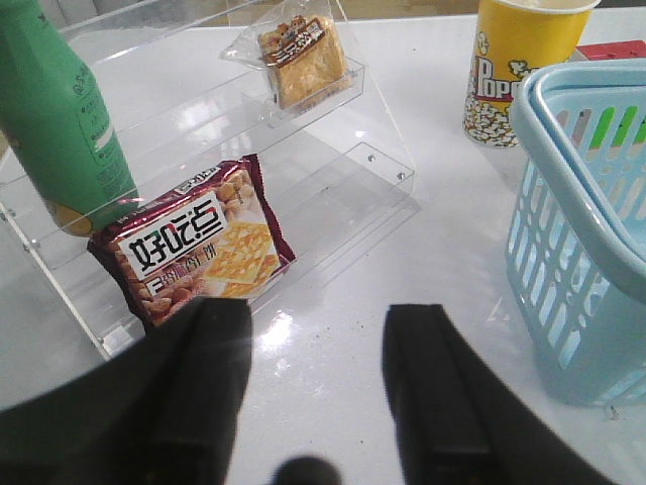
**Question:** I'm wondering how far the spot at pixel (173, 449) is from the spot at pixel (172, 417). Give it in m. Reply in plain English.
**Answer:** A string stretched from the spot at pixel (172, 417) to the spot at pixel (173, 449) would measure 0.006m.

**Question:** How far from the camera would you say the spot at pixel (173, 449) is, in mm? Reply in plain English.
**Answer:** In this image, the depth of the spot at pixel (173, 449) is roughly 75mm.

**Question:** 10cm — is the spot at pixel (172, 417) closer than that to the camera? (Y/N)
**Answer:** Y

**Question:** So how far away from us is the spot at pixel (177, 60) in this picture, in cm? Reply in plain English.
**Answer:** Looking through the camera, the spot at pixel (177, 60) is about 77.5cm away.

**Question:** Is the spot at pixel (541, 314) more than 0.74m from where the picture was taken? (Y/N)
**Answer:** N

